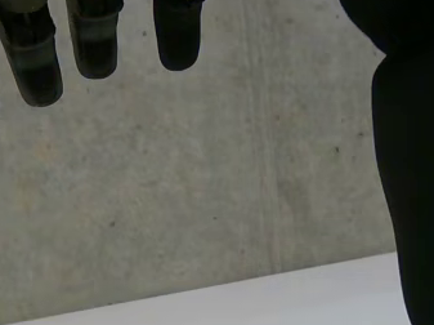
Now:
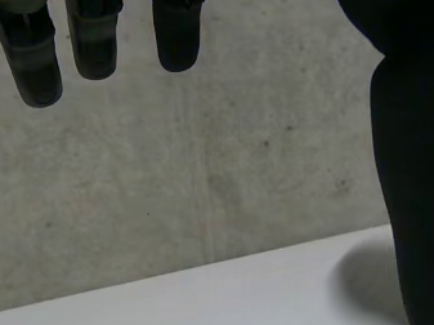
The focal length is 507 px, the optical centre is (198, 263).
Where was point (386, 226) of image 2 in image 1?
out of view
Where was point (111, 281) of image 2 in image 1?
[173, 288]
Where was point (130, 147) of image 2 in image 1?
[200, 147]
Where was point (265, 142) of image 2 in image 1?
[336, 148]
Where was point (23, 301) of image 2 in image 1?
[82, 304]
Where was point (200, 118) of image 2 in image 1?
[271, 120]
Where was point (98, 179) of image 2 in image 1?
[166, 179]
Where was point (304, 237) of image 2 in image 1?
[374, 250]
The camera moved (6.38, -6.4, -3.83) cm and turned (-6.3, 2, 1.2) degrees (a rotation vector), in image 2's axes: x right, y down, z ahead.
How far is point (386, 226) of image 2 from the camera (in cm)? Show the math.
In image 1: out of view, so can't triangulate
Estimated depth ≈ 77.7 cm
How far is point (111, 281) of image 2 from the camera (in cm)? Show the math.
In image 1: (173, 288)
Lens distortion: small
Corrected for the turn = (173, 288) rotated by (6.3, -2, -1.2) degrees = (155, 233)
Shift in y = 233 − 281 = -48 px
Pixels from centre = 233 − 263 = -30 px
Depth = (focal length × move down − pixels from centre × move ahead) / shift = (507 × (-6.4) − (-30) × (-3.83)) / (-48) = (-3244.8 − 114.9) / (-48) = -3359.7 / (-48) = 70.0 cm
